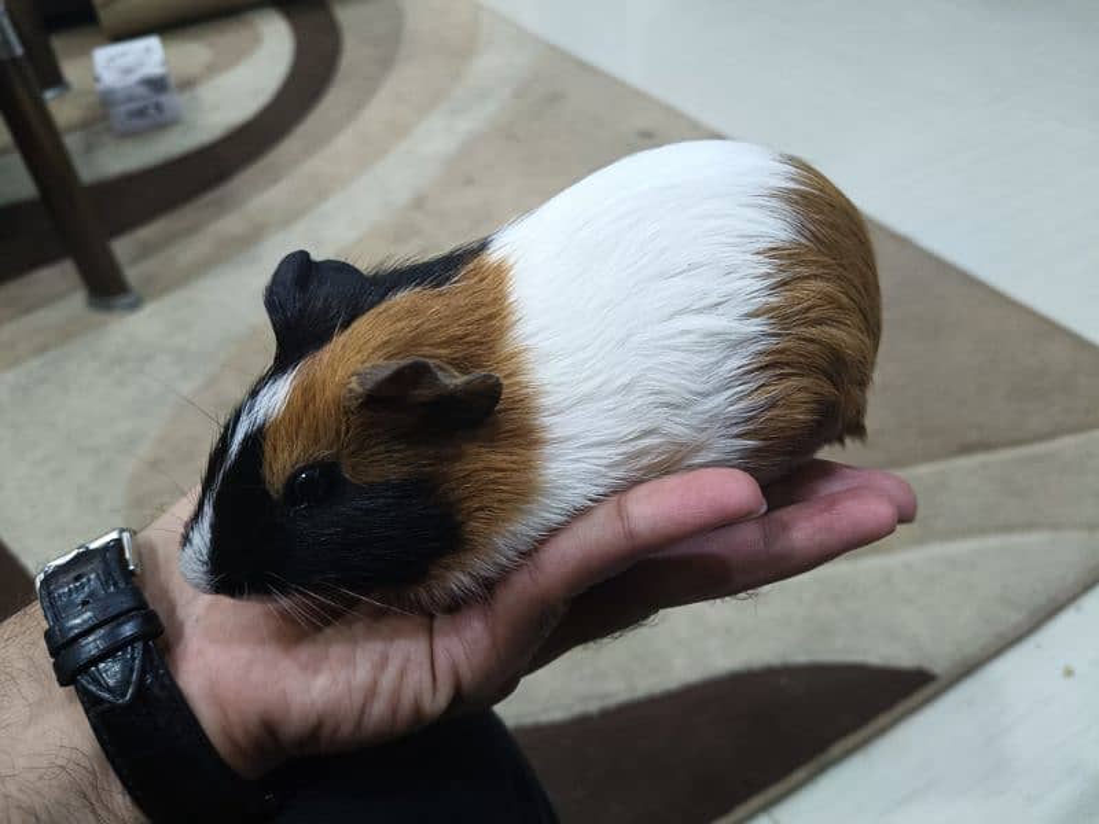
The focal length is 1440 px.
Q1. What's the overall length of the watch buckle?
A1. 2.5 cm

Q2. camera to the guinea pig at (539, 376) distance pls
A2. 32.9 cm

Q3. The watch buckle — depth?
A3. 34.6 cm

